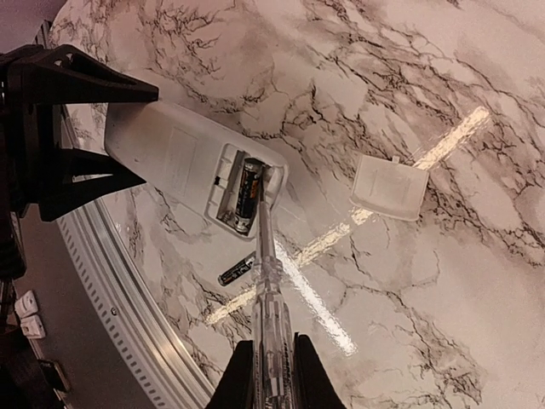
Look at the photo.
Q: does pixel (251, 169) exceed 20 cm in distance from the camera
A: No.
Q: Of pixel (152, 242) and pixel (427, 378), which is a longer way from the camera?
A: pixel (152, 242)
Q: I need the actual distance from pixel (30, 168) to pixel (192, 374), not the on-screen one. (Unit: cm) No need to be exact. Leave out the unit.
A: 25
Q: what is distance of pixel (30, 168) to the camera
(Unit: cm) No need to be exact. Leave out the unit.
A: 13
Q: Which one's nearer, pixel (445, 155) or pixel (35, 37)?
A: pixel (445, 155)
